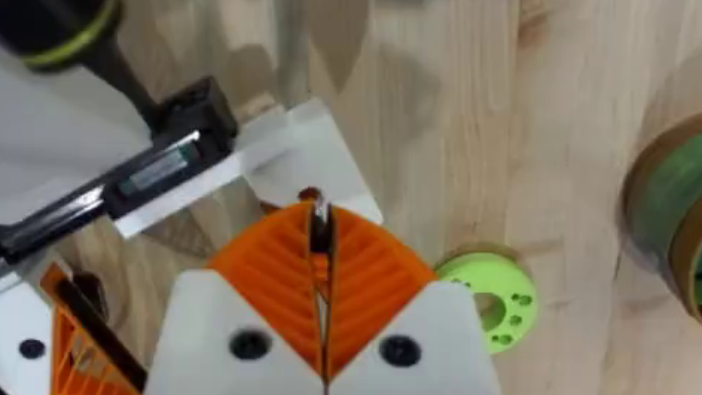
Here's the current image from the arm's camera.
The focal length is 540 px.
### Tell me: the surface at (127, 34) or the surface at (18, 351), which is nearer the camera?
A) the surface at (127, 34)
B) the surface at (18, 351)
B) the surface at (18, 351)

### What depth would a depth sensor at the camera report for the surface at (177, 269)?
A) 0.850 m
B) 0.421 m
B) 0.421 m

### The surface at (91, 128) is how far from the camera?
A) 0.597 m
B) 0.297 m
C) 0.148 m
D) 0.073 m
C) 0.148 m

### Depth of the surface at (524, 177) from the viewer?
A) 1.086 m
B) 1.777 m
C) 0.664 m
D) 0.406 m
D) 0.406 m

